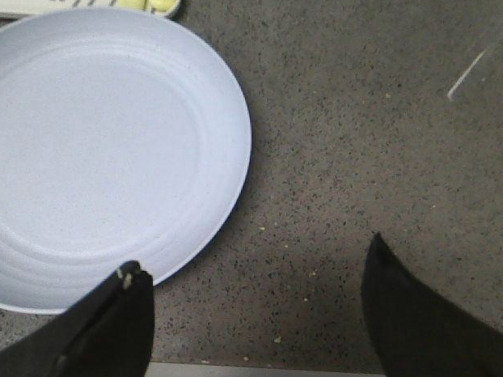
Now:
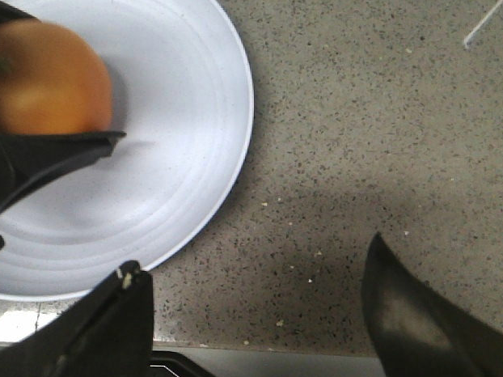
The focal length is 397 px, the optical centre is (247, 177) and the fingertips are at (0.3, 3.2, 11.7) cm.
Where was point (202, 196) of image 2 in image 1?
[203, 221]
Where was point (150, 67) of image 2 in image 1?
[159, 110]
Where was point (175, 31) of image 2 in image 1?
[182, 81]
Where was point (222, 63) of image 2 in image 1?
[224, 106]
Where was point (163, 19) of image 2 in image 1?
[173, 70]
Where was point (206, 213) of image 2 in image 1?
[208, 234]
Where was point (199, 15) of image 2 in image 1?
[203, 67]
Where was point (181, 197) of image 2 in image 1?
[185, 222]
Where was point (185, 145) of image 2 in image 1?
[189, 175]
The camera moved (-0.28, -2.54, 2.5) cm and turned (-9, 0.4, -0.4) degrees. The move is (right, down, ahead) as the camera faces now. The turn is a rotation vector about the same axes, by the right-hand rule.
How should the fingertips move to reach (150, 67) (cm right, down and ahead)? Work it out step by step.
Same point in image 1: (159, 110)
Lens distortion: small
Without the rotation = (159, 110) rotated by (9, -0.4, 0.4) degrees = (153, 43)
Parallax in y = 43 − 67 = -24 px
Pixels from centre = 43 − 177 = -134 px
Depth = (focal length × move down − pixels from centre × move ahead) ÷ parallax = (397 × (-2.54) − (-134) × 2.5) ÷ (-24) = (-1008.38 − (-335)) ÷ (-24) = -673.38 ÷ (-24) = 28.1 cm
Right of the camera = (x − centre x) × depth ÷ focal length = (150 − 247) × 28.1 ÷ 397 = -6.9 cm
Down from the camera = (y − centre y) × depth ÷ focal length = (67 − 177) × 28.1 ÷ 397 = -7.8 cm
From the fingertips = (right, down, depth) − fingertips = (-6.9, -7.8, 28.1) − (0.3, 3.2, 11.7) = (-7.2, -11.0, 16.4) cm
Would the fingertips close on that exact spot? no
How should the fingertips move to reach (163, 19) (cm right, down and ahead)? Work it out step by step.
Same point in image 1: (173, 70)
Lens distortion: small
Without the rotation = (173, 70) rotated by (9, -0.4, 0.4) degrees = (167, -1)
Parallax in y = -1 − 19 = -20 px
Pixels from centre = -1 − 177 = -178 px
Depth = (focal length × move down − pixels from centre × move ahead) ÷ parallax = (397 × (-2.54) − (-178) × 2.5) ÷ (-20) = (-1008.38 − (-445)) ÷ (-20) = -563.38 ÷ (-20) = 28.2 cm
Right of the camera = (x − centre x) × depth ÷ focal length = (163 − 247) × 28.2 ÷ 397 = -6.0 cm
Down from the camera = (y − centre y) × depth ÷ focal length = (19 − 177) × 28.2 ÷ 397 = -11.2 cm
From the fingertips = (right, down, depth) − fingertips = (-6.0, -11.2, 28.2) − (0.3, 3.2, 11.7) = (-6.3, -14.4, 16.5) cm
Would the fingertips close on that exact spot? no
